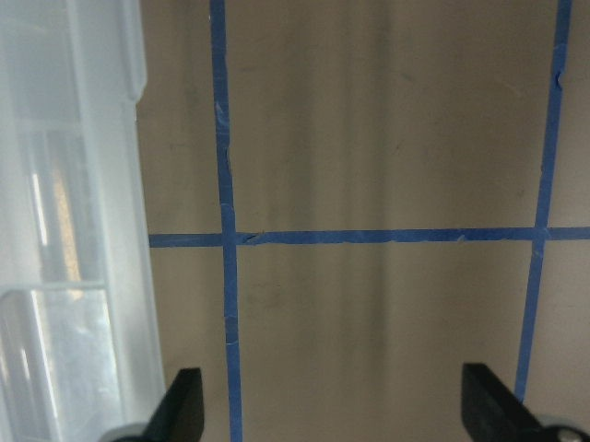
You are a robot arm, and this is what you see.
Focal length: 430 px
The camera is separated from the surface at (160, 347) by 33cm.
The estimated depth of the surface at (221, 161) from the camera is 30cm.
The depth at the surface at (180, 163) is 30cm.
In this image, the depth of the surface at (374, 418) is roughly 36cm.
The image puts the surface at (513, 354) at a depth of 35cm.
